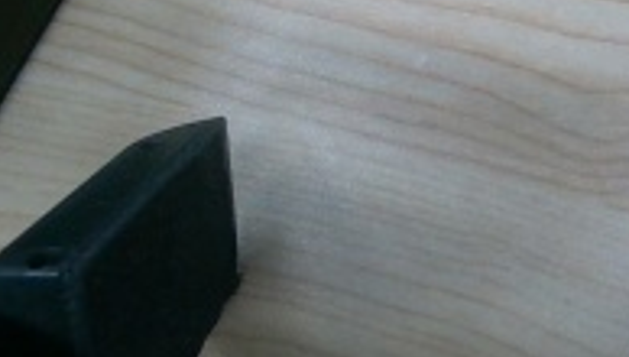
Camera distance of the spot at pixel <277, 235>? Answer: around 10.6 centimeters
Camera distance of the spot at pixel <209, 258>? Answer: around 8.7 centimeters
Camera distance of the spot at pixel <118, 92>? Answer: around 12.1 centimeters
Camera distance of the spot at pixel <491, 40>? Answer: around 11.3 centimeters
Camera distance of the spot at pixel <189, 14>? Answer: around 12.5 centimeters
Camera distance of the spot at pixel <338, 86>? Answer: around 11.5 centimeters
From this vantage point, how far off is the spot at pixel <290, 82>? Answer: around 11.6 centimeters
